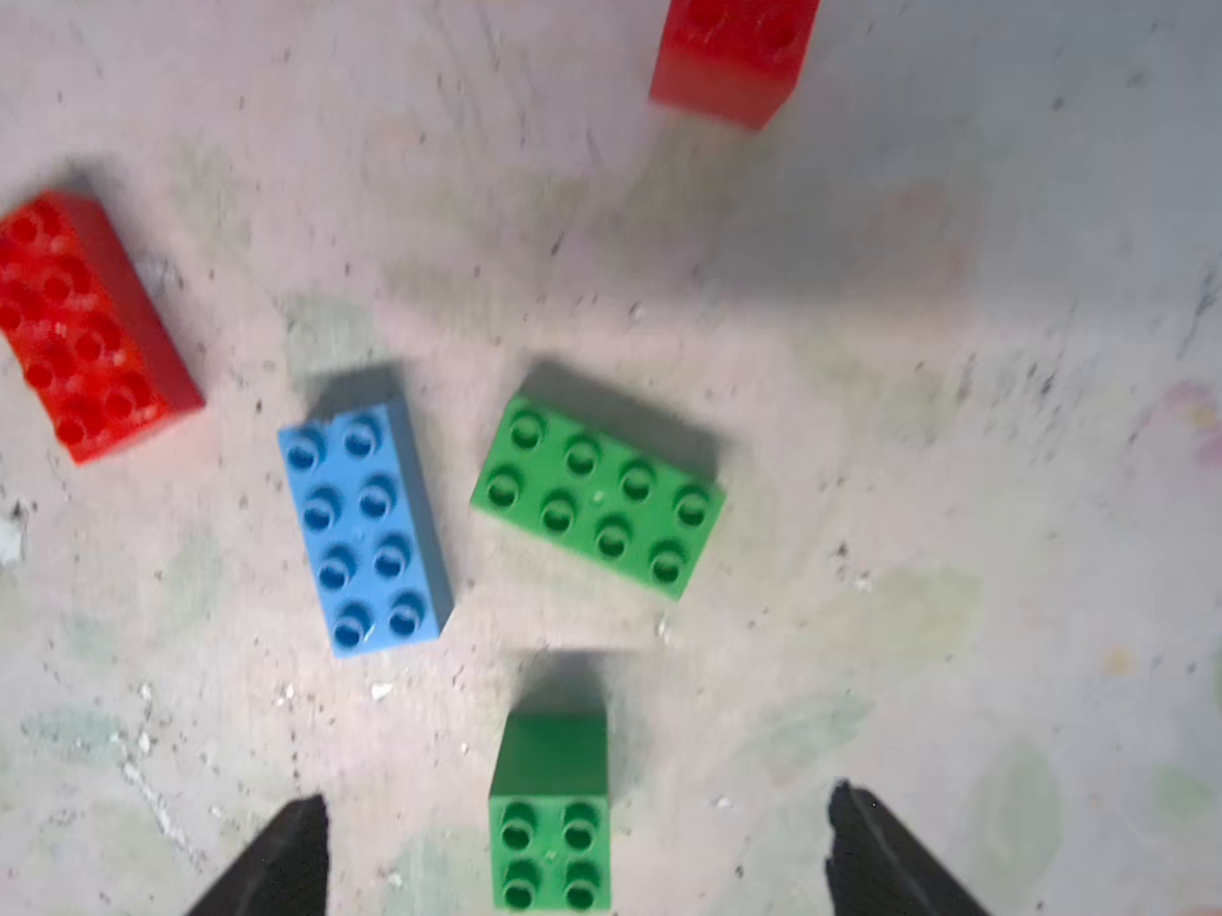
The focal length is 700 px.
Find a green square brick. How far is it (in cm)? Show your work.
Pixel: (548, 784)
Endpoints: (490, 814), (608, 811)
Apparent size = √((608 - 490)² + (814 - 811)²) = 118 px
Actual size ≈ 3.1 cm
Depth = focal length · actual size / apparent size = 700 · 3.1 / 118 = 18.4 cm
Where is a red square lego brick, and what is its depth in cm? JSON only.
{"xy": [50, 270], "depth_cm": 19.0}
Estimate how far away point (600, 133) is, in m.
0.199
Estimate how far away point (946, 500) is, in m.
0.205
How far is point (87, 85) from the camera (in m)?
0.206
